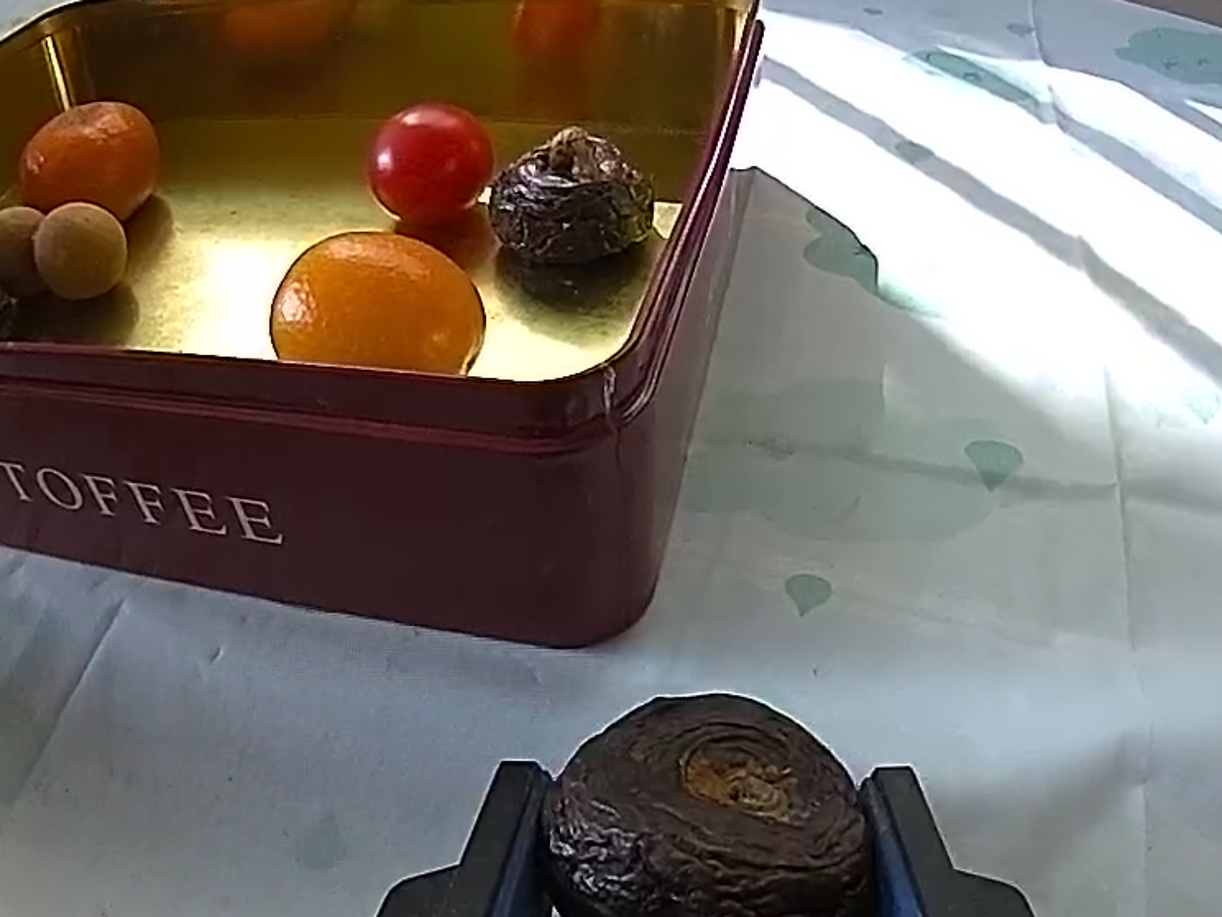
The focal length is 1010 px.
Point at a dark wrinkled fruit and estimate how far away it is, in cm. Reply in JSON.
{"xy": [705, 852], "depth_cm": 10.1}
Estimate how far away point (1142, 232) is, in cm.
25.6
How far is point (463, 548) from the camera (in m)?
0.143
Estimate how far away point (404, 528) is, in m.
0.141
